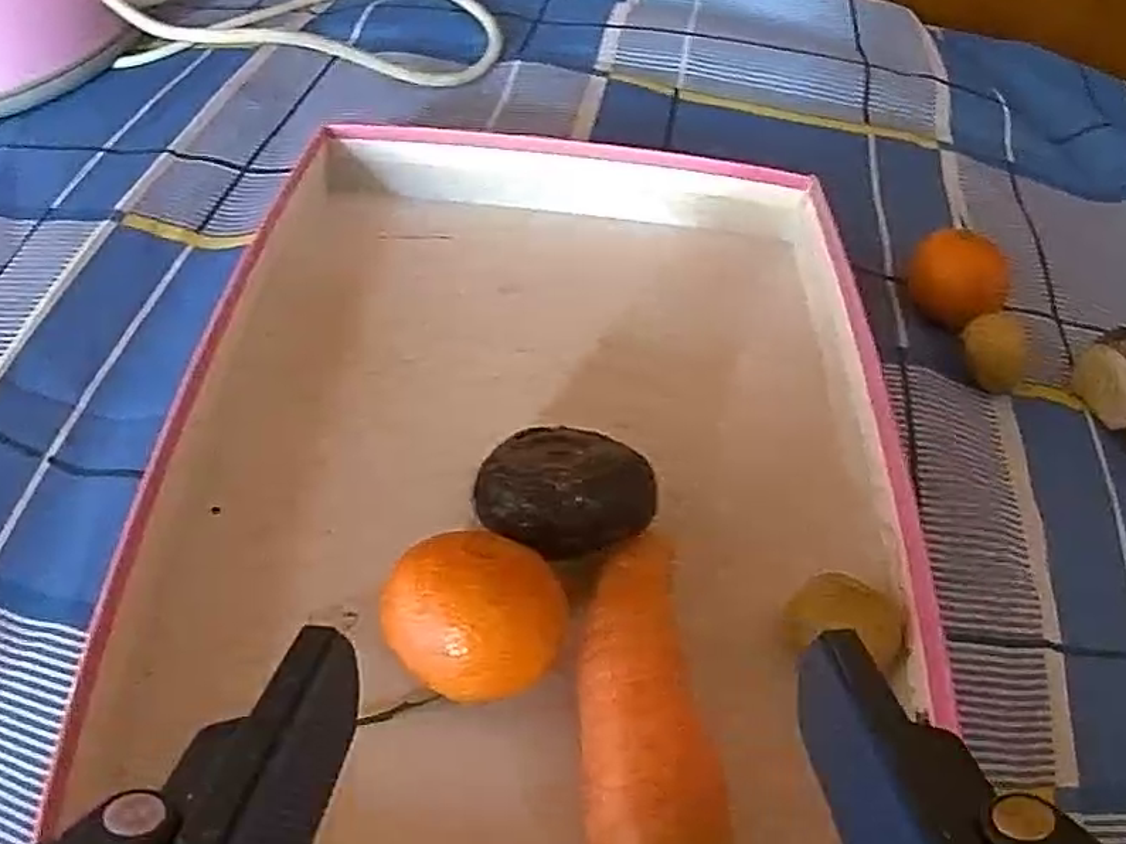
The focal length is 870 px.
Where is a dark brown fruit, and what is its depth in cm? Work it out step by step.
Position in the image: (563, 496)
Opposite edges: (491, 454), (644, 529)
Span in the image = sqrt((644 - 491)^2 + (529 - 454)^2) = 170 px
Real span: about 4.1 cm
Distance = focal length * real span / span in the image = 870 * 4.1 / 170 = 21.0 cm
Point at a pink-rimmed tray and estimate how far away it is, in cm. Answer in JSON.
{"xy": [428, 298], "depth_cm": 28.2}
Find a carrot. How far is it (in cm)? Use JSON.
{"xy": [656, 809], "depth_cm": 15.3}
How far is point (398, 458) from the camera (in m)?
0.238
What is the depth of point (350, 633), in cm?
20.1
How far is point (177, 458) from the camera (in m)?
0.203
